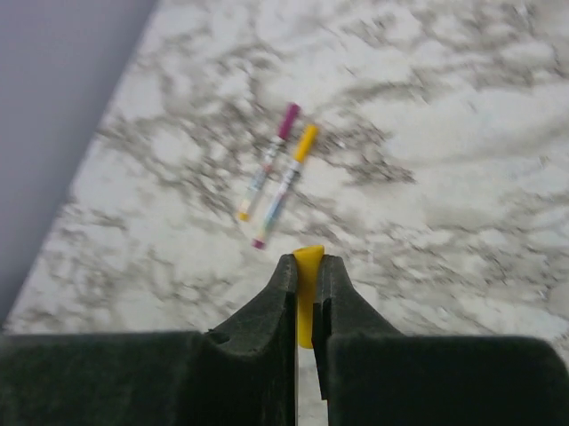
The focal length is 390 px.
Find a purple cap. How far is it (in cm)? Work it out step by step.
Location: (293, 108)
Edge pixels: (281, 138), (295, 104)
Span in the image = sqrt((295 - 281)**2 + (138 - 104)**2) = 37 px
Real span ~ 4.2 cm
Depth = focal length * real span / span in the image = 390 * 4.2 / 37 = 44.3 cm
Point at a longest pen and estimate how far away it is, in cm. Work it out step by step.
Location: (308, 135)
Edge pixels: (257, 248), (313, 125)
Span in the image = sqrt((313 - 257)**2 + (248 - 125)**2) = 135 px
Real span ~ 14.2 cm
Depth = focal length * real span / span in the image = 390 * 14.2 / 135 = 41.0 cm
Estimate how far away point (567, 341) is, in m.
0.262
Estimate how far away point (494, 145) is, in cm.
32.3
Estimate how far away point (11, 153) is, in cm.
57.1
